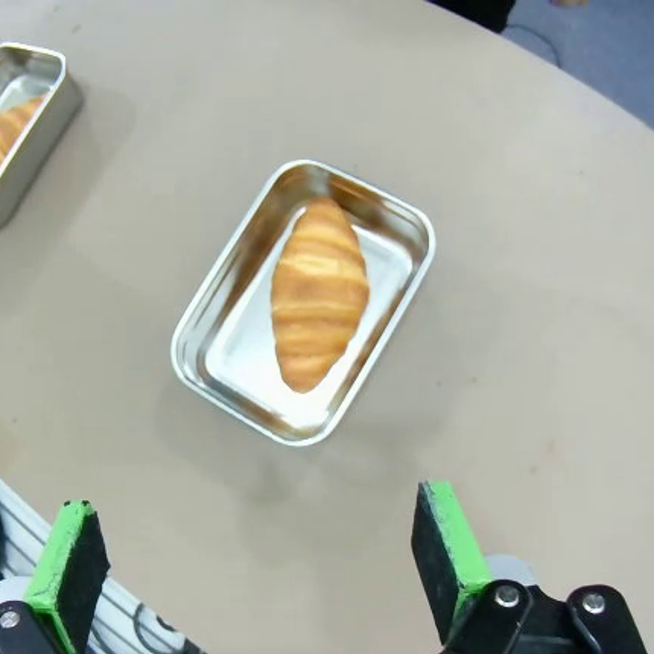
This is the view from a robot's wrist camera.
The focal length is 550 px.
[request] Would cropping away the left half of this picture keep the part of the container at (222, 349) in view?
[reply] No
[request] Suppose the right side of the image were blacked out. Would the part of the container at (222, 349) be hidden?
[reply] No
